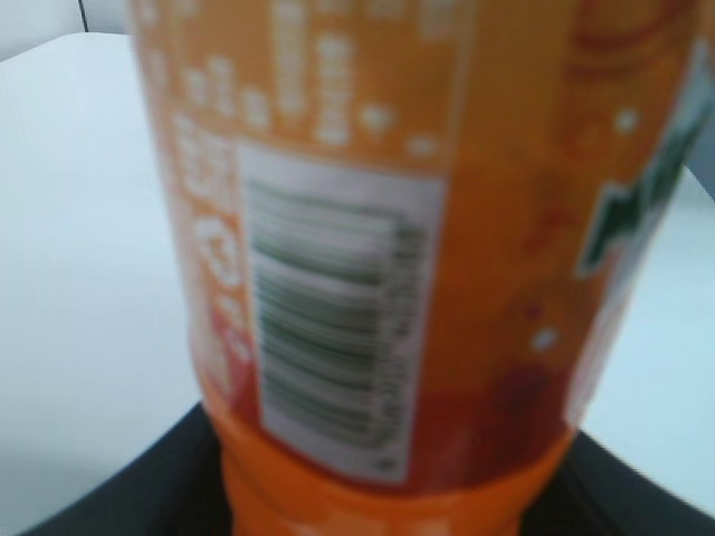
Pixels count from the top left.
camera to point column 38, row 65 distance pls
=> 455 mm.
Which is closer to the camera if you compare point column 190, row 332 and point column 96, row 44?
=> Point column 190, row 332.
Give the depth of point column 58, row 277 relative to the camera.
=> 265 mm.
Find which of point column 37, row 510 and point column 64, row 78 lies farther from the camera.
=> Point column 64, row 78.
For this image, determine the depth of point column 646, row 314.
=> 261 mm.
